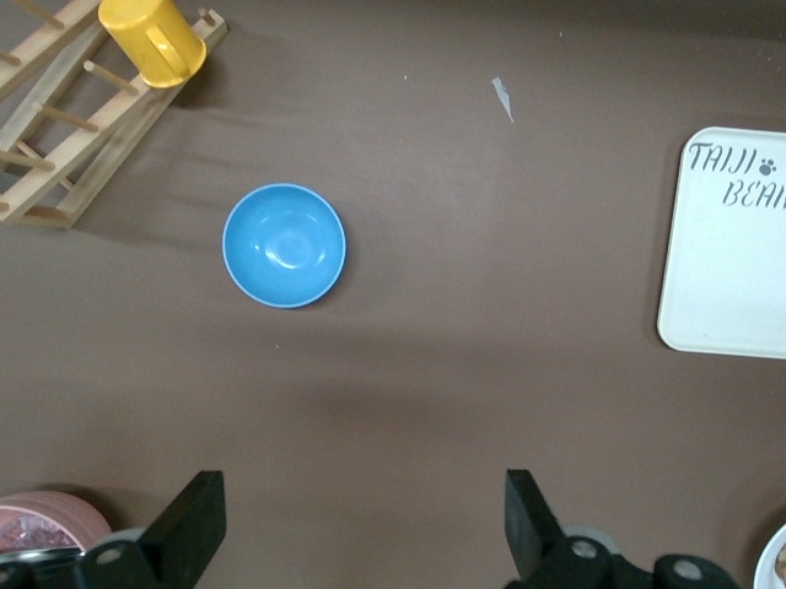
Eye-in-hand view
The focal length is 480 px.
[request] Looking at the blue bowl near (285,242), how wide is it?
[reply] 5 in
